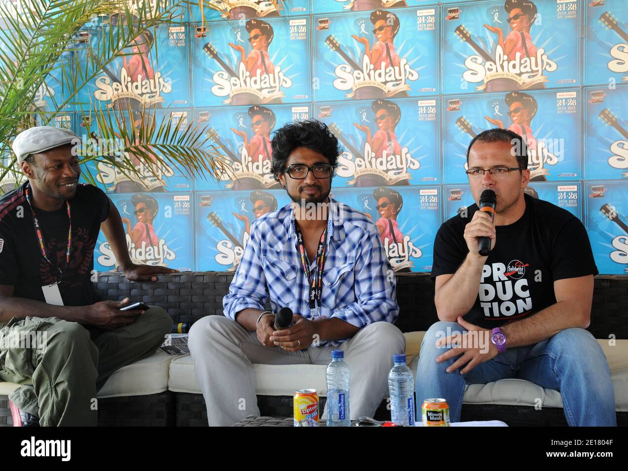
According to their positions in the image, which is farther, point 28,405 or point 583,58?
point 583,58

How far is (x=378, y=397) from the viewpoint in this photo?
2013 mm

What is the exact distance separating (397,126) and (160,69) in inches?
53.0

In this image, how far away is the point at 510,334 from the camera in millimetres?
1944

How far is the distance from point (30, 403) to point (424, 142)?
2.13 metres

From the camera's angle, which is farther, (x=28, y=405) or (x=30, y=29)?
(x=30, y=29)

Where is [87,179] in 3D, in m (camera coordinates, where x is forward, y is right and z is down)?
(3.05, -1.16, -0.29)

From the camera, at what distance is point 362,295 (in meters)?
2.29

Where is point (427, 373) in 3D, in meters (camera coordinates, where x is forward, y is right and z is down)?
(1.91, 0.37, 0.45)

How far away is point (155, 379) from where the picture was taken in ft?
7.35

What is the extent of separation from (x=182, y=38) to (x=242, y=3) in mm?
381

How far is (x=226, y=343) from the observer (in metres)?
2.16

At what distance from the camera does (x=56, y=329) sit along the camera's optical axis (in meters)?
2.09

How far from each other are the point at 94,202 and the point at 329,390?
1418mm

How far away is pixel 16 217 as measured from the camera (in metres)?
2.32

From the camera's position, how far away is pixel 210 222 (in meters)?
3.31

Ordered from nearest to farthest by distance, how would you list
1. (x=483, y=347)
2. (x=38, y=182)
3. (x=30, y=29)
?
1. (x=483, y=347)
2. (x=38, y=182)
3. (x=30, y=29)

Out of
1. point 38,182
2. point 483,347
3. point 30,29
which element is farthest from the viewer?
point 30,29

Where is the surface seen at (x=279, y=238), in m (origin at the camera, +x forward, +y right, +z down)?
(2.43, -0.14, 0.01)

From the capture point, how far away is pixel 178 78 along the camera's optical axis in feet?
10.7

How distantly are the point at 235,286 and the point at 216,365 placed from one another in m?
0.39

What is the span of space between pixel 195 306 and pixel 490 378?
1.39m
